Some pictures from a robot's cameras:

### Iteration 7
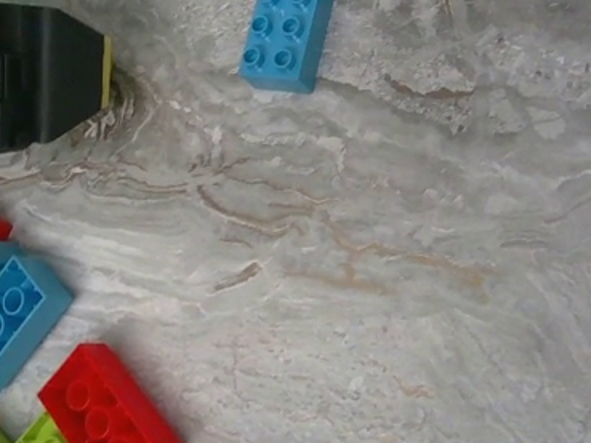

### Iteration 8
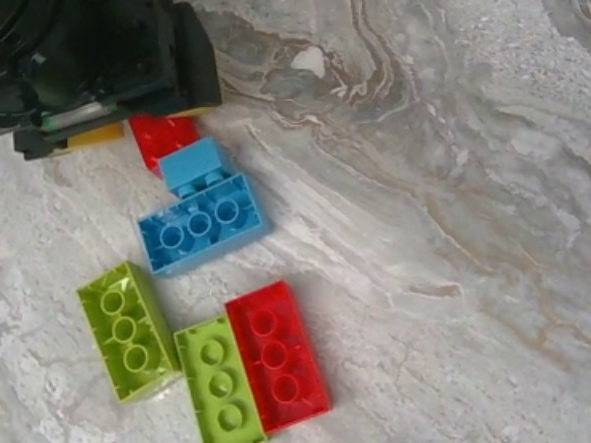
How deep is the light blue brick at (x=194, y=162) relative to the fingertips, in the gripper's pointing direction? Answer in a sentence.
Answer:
The forward offset of the light blue brick at (x=194, y=162) from the gripper's fingertips along the gripper's pointing direction is 22.5 cm.
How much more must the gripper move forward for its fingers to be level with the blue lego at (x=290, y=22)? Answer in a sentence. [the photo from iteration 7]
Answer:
Along the tool axis, the blue lego at (x=290, y=22) sits beyond the tool tip by 21.5 cm.
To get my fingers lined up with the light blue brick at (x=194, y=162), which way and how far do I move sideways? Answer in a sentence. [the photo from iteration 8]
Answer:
The side-to-side move that centers the gripper on the light blue brick at (x=194, y=162) is 5.0 cm to the left.
